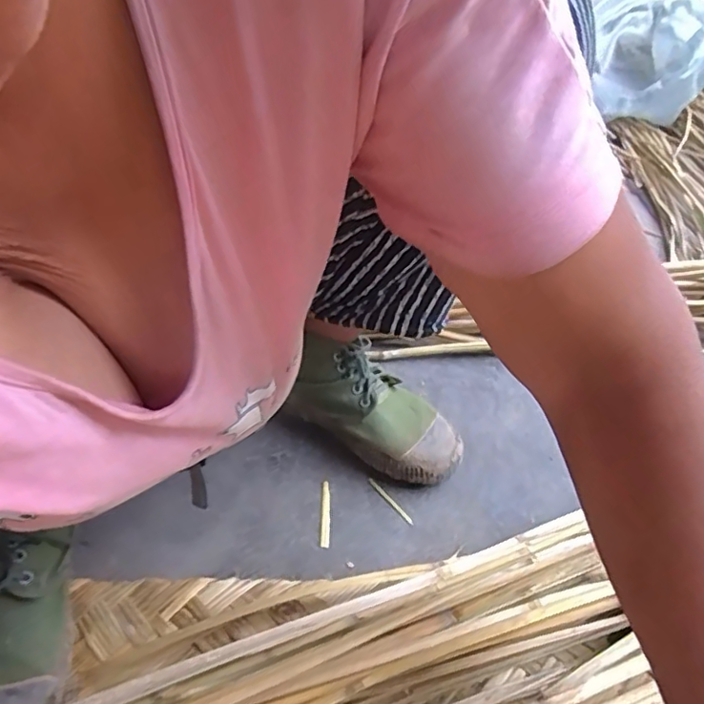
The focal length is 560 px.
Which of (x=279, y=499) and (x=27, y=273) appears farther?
(x=279, y=499)

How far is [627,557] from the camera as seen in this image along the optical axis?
10.15 inches

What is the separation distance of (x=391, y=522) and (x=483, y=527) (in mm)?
84

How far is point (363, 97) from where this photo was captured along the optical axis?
0.617 feet

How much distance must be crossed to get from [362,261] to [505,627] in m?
0.27

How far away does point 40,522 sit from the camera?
9.89 inches

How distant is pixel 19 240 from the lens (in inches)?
8.34

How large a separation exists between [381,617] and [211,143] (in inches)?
12.55

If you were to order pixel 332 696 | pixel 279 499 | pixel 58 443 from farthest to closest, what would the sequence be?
pixel 279 499 > pixel 332 696 > pixel 58 443

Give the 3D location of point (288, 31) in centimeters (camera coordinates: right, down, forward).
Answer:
(-1.9, -9.7, 17.2)

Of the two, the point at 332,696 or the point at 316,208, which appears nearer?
the point at 316,208

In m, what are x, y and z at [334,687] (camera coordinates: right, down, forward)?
(-0.011, 0.205, 0.345)

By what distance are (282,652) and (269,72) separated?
1.105ft

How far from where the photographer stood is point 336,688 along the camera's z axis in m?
0.34

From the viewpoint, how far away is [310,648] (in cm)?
36.4

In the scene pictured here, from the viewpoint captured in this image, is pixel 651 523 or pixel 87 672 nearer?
pixel 651 523

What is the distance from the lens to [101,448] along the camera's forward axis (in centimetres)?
23.9

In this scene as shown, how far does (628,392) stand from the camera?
0.765ft

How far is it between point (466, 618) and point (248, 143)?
0.34 metres

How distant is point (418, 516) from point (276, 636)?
193 millimetres

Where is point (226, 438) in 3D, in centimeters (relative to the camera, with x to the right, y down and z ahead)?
(-7.1, 4.9, 31.9)

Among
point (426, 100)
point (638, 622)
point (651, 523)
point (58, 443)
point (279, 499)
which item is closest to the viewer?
point (426, 100)

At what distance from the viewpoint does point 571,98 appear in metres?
0.19
